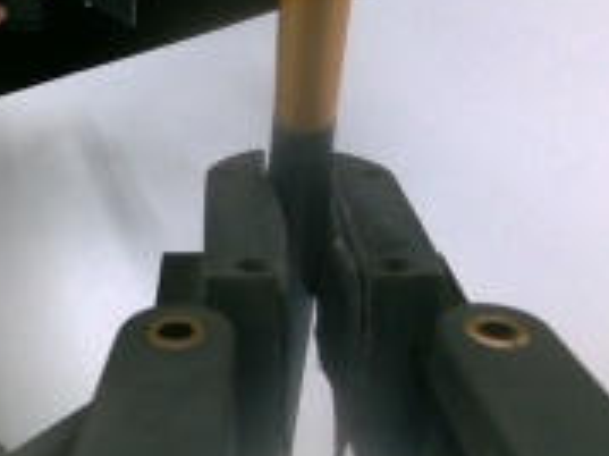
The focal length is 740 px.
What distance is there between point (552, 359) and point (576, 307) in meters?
0.227

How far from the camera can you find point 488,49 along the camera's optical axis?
1.460ft

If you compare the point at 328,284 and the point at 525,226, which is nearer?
the point at 328,284

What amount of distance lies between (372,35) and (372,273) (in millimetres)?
432

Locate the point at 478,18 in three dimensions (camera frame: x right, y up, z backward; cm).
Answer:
(11.0, 13.4, -47.5)

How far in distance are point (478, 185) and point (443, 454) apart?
280 millimetres

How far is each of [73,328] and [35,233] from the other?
8.3 centimetres

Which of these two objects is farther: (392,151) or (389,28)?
(389,28)

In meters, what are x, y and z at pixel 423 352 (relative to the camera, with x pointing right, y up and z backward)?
(0.012, -0.013, -0.080)

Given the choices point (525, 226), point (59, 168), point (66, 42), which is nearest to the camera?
point (525, 226)

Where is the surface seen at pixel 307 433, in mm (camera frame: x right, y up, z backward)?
(0, -70, -260)

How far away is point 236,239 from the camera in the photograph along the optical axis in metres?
0.084

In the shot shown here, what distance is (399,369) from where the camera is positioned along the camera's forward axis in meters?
0.081

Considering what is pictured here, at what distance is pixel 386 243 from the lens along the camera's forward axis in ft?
0.277

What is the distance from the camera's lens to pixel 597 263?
0.297m

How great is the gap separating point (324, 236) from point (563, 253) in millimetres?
231

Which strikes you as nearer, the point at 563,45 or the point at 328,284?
the point at 328,284

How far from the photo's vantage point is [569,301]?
28.6 centimetres

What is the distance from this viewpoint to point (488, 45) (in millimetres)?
447

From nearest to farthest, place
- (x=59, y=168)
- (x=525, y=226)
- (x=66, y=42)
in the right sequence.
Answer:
(x=525, y=226), (x=59, y=168), (x=66, y=42)

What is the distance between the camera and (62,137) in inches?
17.90

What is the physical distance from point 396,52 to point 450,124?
0.092 metres

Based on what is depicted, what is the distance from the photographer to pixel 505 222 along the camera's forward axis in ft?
1.062
